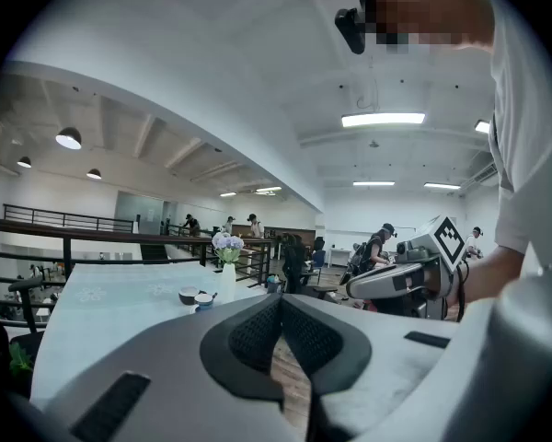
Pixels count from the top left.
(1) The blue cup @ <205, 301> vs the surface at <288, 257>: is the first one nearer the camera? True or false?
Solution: True
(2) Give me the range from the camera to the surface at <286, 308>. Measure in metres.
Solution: 0.094 m
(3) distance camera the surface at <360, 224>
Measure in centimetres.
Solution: 471.1 cm
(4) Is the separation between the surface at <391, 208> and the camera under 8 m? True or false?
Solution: True
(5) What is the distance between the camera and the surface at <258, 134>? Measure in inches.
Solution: 81.0 in
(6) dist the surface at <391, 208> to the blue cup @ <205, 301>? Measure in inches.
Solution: 232.4 in
